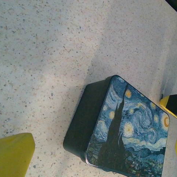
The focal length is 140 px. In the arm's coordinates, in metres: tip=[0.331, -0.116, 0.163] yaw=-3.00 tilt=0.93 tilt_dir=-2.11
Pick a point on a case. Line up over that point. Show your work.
Case: at (128, 136)
Where the gripper would land: (38, 127)
Error right in the image ≈ 0.110 m
Error up in the image ≈ -0.014 m
Image right, in the arm's axes = (cos(yaw), sin(yaw)) = (cos(-3.00), sin(-3.00)) = (-0.990, -0.141)
Image up, in the arm's axes = (-sin(yaw), cos(yaw)) = (0.141, -0.990)
Move = error right × image right + error up × image up = 0.110 × (-0.990, -0.141) + (-0.014) × (0.141, -0.990) = (-0.111, -0.002) m
Goal = tip + move = (0.331, -0.116) + (-0.111, -0.002) = (0.220, -0.118) m
Distance to move = √((-0.111)² + (-0.002)²) = 0.111 m
Lined up before the move (within 0.02 m)? 0.111 ≥ 0.02, so no
